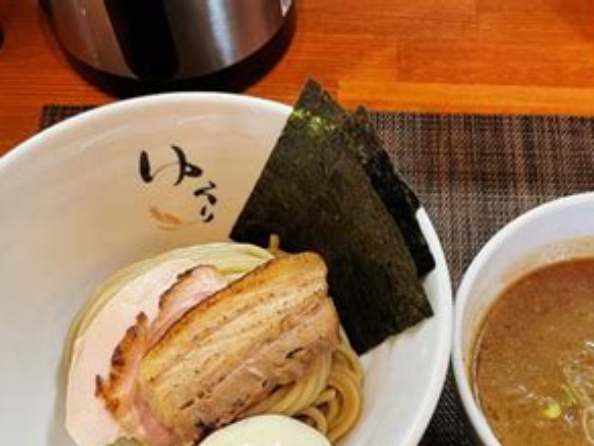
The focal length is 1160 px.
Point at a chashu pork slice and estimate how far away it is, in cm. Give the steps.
Location: (241, 347)
Endpoints: (153, 412), (326, 282)
Apparent size = √((326 - 153)² + (412 - 282)²) = 216 px
Real size ≈ 7.8 cm
Depth = focal length × real size / apparent size = 1160 × 7.8 / 216 = 41.9 cm
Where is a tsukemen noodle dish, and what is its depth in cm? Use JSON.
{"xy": [253, 335], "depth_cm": 41.5}
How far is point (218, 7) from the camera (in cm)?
52.4
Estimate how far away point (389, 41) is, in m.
0.599
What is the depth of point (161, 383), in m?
0.410
